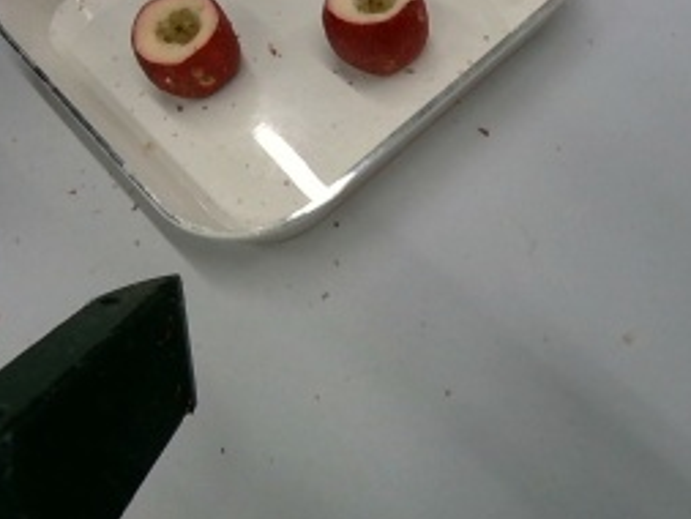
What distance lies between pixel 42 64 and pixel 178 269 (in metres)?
0.088

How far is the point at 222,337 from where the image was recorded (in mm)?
161

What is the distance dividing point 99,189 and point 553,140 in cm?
13.5

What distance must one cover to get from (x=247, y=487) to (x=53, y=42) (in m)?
0.165

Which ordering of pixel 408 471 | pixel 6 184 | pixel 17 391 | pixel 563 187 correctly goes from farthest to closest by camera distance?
pixel 6 184, pixel 563 187, pixel 408 471, pixel 17 391

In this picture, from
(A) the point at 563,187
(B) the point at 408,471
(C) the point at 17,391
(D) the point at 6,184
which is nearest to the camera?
(C) the point at 17,391

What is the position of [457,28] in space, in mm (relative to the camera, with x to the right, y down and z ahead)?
(36, -73, 183)

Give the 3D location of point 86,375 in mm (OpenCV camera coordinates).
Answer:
(-28, 13, 70)

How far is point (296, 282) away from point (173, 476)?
55mm

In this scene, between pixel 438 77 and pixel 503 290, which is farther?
pixel 438 77

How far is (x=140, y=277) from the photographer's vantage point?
17.3 centimetres

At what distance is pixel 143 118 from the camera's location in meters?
0.193

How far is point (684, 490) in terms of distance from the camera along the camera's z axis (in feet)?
0.404

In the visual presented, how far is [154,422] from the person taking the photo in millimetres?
82

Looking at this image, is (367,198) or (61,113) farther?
(61,113)

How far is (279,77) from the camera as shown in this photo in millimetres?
189

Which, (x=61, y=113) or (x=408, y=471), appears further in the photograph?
(x=61, y=113)

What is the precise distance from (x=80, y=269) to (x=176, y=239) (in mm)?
28

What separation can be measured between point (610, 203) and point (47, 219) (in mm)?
162

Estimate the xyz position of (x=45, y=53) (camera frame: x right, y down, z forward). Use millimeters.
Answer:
(-98, -69, 209)

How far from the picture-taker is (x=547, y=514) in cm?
12.7

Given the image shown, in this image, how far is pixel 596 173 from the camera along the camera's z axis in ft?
0.517

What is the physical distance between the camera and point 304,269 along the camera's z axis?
0.164 metres
